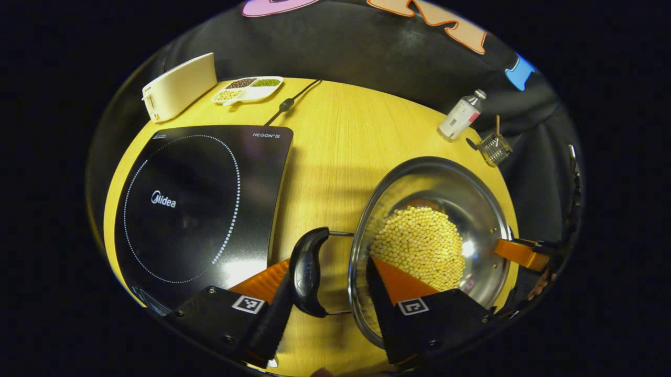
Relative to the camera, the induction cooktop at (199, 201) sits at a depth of 12 cm.
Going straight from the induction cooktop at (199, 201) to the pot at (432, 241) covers 28 cm.
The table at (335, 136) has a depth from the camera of 25 cm.
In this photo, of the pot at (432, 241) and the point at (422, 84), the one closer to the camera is the pot at (432, 241).
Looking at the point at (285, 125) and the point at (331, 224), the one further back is the point at (285, 125).
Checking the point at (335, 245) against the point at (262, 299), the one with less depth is the point at (262, 299).
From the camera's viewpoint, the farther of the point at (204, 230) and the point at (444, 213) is the point at (444, 213).
